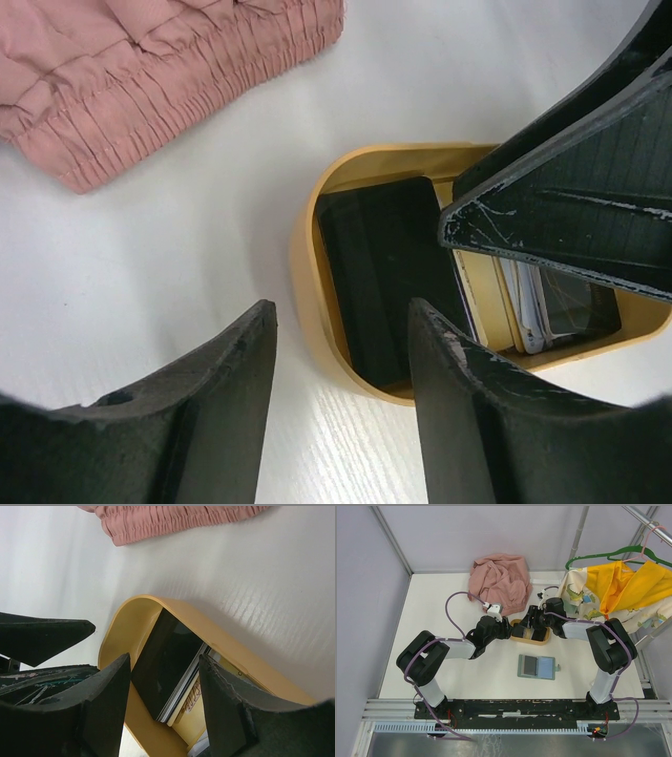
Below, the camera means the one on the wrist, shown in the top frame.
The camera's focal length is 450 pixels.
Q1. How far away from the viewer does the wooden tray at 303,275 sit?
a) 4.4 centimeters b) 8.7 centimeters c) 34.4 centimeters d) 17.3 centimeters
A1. d) 17.3 centimeters

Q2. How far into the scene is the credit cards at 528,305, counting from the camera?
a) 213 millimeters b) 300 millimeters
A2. a) 213 millimeters

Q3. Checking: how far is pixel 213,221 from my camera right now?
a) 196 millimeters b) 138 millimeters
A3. a) 196 millimeters

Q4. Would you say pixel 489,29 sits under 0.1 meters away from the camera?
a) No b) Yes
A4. a) No

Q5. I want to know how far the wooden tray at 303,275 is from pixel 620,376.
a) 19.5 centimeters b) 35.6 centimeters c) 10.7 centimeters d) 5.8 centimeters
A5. a) 19.5 centimeters

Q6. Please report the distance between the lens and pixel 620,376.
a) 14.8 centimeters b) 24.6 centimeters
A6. b) 24.6 centimeters

